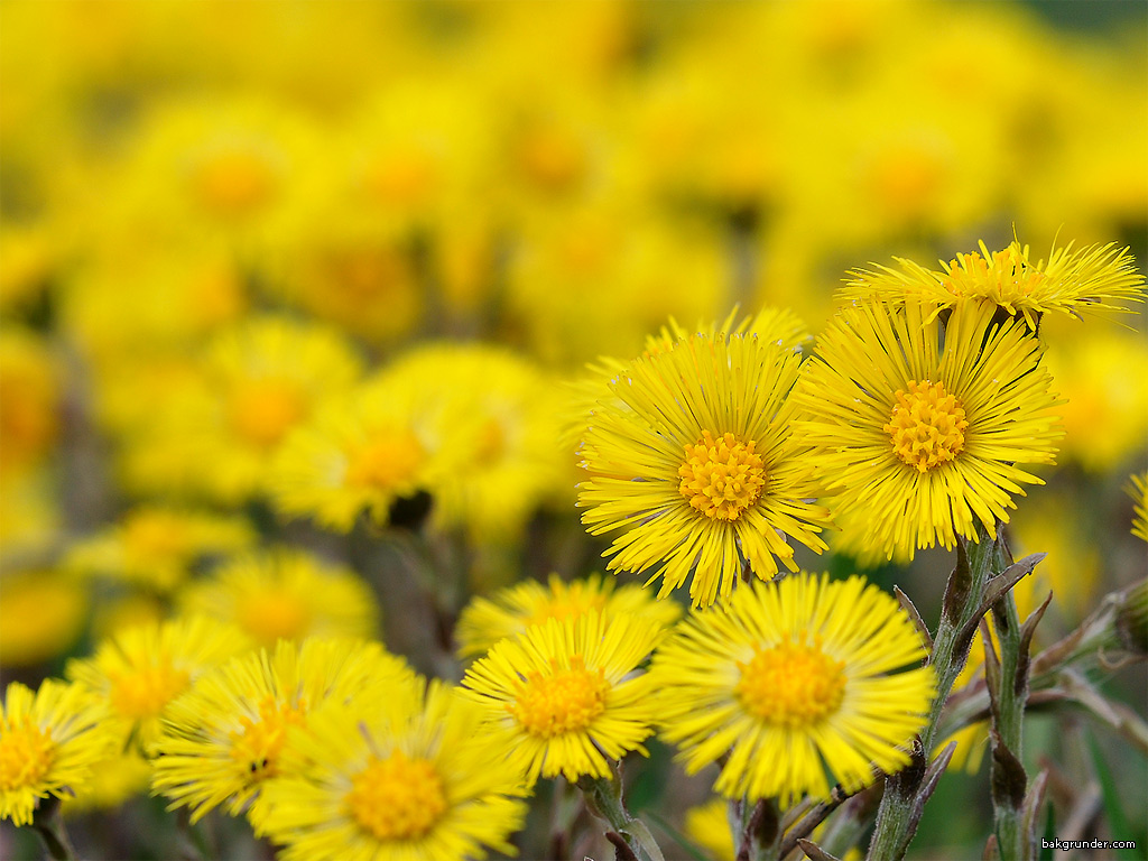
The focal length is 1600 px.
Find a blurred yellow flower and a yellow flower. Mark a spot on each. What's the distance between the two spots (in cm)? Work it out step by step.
Blurred yellow flower: at (259, 716), depth ≈ 15.7 cm
Yellow flower: at (701, 464), depth ≈ 15.2 cm
Offset across the image ≈ 5.0 cm
Depth offset = 15.7 − 15.2 = 0.5 cm
Straight-line distance = √(offset across the image² + depth offset²) = √(5.0² + 0.5²) = 5.0 cm
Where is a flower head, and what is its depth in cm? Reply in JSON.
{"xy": [795, 686], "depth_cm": 13.6}
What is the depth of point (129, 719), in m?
0.170
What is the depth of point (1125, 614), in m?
0.159
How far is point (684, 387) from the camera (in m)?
0.154
